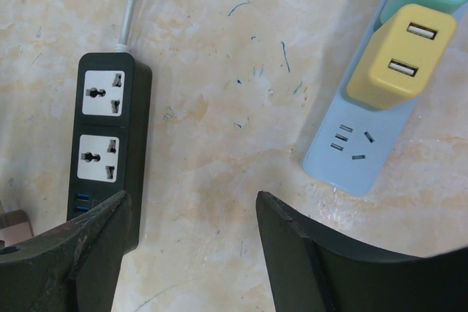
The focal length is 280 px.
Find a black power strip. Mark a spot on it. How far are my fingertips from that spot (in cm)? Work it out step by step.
Where the fingertips would meet: pixel (195, 196), depth ≈ 14.9 cm
Black power strip: pixel (114, 84), depth ≈ 21.1 cm
Forward = object depth − fingertip depth = 21.1 − 14.9 = 6.2 cm
Right of the fingertips ≈ -6.3 cm
Down from the fingertips ≈ -7.5 cm
Distance = √(forward² + right² + down²) = √(6.2² + (-6.3)² + (-7.5)²) = 11.6 cm
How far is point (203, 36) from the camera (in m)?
0.225
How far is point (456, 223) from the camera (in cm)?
18.4
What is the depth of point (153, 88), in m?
0.235
